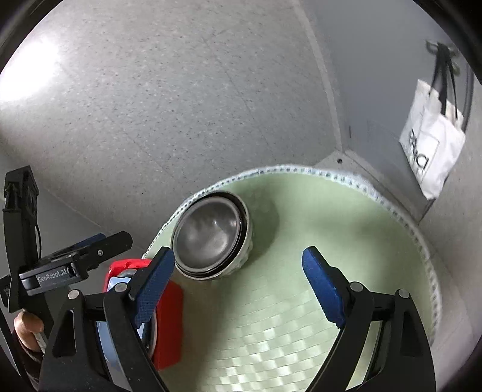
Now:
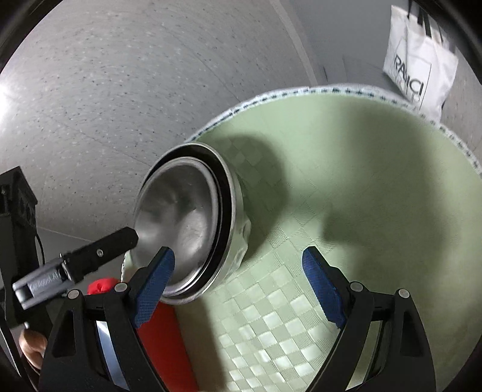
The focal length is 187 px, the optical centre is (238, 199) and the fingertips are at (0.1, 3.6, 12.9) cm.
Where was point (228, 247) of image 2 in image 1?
[237, 254]
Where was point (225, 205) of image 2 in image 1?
[242, 232]
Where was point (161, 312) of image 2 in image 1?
[170, 294]
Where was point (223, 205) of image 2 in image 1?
[241, 232]
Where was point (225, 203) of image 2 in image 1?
[242, 231]
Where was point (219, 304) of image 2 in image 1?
[223, 296]
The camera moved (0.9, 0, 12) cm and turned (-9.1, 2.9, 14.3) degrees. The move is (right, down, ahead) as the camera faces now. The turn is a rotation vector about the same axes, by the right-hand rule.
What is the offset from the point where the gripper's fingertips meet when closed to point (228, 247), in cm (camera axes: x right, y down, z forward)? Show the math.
Match in image 1: (237, 254)
Lens distortion: too large to triangulate
Depth ≈ 12.9 cm
Right of the camera = (x − centre x) × depth ÷ focal length = (228 − 238) × 12.9 ÷ 187 = -0.7 cm
Down from the camera = (y − centre y) × depth ÷ focal length = (247 − 199) × 12.9 ÷ 187 = 3.3 cm
From the fingertips = (right, down, depth) − fingertips = (-0.7, 3.3, 12.9) − (0.1, 3.6, 12.9) = (-0.8, -0.3, 0.0) cm
Between the fingers? yes
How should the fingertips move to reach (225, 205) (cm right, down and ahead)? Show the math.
Match in image 1: (242, 232)
Lens distortion: small
Corrected for the turn = (242, 232) rotated by (9.1, -2.9, -14.3) degrees = (237, 201)
Disparity in x = 237 − 225 = 12 px
Pixels from centre = 237 − 238 = -1 px
Depth = (focal length × move right − pixels from centre × move ahead) ÷ disparity = (187 × 0.9 − (-1) × 12) ÷ 12 = (168.3 − (-12)) ÷ 12 = 180.3 ÷ 12 = 15.0 cm
Right of the camera = (x − centre x) × depth ÷ focal length = (225 − 238) × 15.0 ÷ 187 = -1.0 cm
Down from the camera = (y − centre y) × depth ÷ focal length = (205 − 199) × 15.0 ÷ 187 = 0.5 cm
From the fingertips = (right, down, depth) − fingertips = (-1.0, 0.5, 15.0) − (0.1, 3.6, 12.9) = (-1.1, -3.1, 2.1) cm
Between the fingers? no
